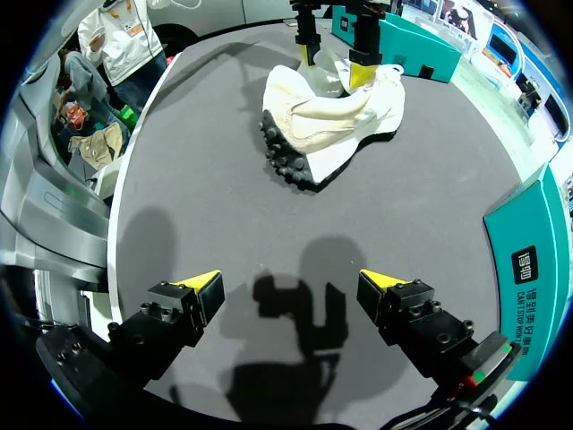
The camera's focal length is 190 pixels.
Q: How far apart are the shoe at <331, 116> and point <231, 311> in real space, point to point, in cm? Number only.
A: 23.6
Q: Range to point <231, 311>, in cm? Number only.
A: 17.9
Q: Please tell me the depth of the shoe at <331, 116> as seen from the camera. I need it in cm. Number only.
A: 17.8
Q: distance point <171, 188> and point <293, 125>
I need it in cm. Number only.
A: 20.2
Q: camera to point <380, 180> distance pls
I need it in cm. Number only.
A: 23.0
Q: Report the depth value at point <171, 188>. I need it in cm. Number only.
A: 24.6
